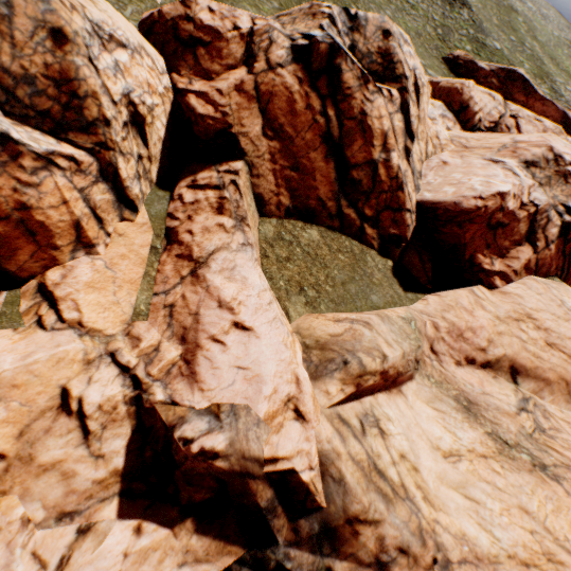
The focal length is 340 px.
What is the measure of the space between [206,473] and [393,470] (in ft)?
19.5

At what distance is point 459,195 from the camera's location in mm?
18639

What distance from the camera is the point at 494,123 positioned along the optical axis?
28.9 metres

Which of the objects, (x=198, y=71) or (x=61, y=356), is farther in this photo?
(x=198, y=71)

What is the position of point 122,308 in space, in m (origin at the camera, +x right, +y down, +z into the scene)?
(-5.96, 0.84, 12.04)

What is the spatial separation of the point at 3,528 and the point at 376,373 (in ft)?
38.1

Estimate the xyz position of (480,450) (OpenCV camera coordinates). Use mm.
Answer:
(7142, 6083, 13065)

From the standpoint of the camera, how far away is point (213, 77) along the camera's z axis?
617 inches

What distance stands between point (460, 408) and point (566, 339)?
8.25 metres

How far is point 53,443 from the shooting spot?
370 inches

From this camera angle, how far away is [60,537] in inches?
332

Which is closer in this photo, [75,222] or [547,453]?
[75,222]

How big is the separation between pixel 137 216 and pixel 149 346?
5.82 metres

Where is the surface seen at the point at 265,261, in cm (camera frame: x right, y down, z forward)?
(-98, -114, 1567)

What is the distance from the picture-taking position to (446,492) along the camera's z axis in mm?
11503

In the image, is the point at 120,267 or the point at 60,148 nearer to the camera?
the point at 60,148

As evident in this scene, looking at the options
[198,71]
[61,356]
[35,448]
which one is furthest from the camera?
[198,71]

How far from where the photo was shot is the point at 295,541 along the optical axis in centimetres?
964

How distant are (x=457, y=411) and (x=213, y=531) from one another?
34.3ft

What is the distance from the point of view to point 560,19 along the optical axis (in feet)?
251

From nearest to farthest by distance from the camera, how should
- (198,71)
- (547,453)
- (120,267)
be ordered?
(120,267) < (547,453) < (198,71)

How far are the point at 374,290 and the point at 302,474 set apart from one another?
392 inches

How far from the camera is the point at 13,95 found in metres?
9.95
